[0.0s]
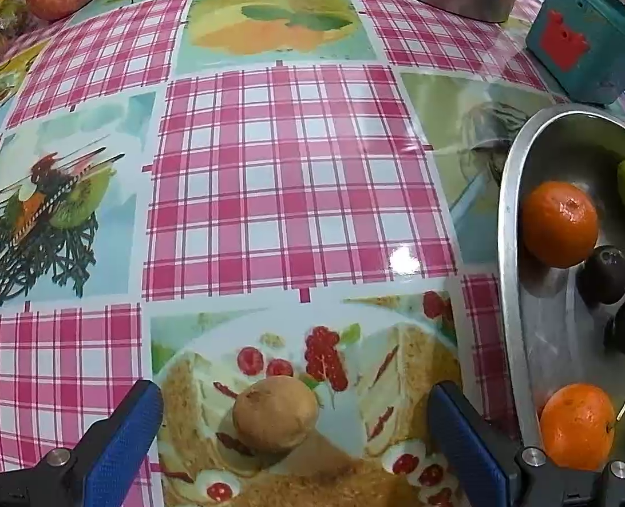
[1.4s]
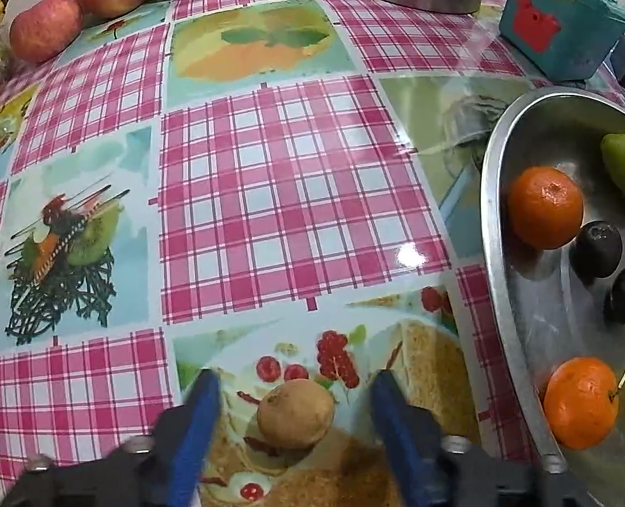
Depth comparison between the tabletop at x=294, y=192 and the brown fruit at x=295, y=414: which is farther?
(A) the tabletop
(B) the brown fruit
A
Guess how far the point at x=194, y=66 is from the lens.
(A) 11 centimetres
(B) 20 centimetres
B
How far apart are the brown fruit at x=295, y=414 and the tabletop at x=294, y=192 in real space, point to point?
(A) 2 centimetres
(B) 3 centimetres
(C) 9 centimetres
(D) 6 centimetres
C
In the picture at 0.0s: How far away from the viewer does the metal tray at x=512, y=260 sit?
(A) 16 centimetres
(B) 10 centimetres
B
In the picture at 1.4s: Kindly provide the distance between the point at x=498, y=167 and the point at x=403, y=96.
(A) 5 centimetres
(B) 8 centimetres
B
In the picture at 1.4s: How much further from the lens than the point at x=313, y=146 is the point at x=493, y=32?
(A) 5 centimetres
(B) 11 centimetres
A
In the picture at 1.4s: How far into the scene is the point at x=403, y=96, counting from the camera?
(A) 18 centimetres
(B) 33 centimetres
A
